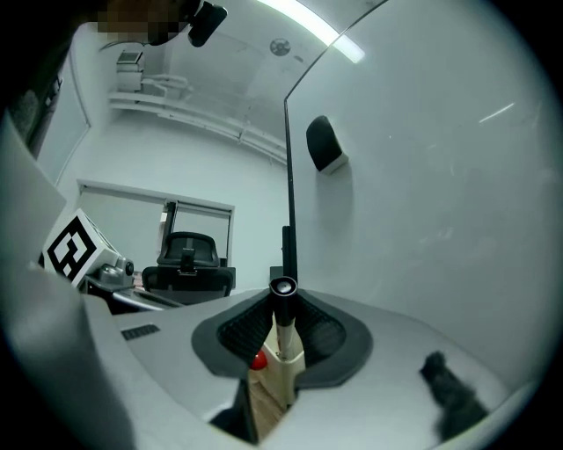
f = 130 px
Find the distance between the marker at pixel (284,315) and point (297,255). No need to be exact.
Answer:
18 cm.
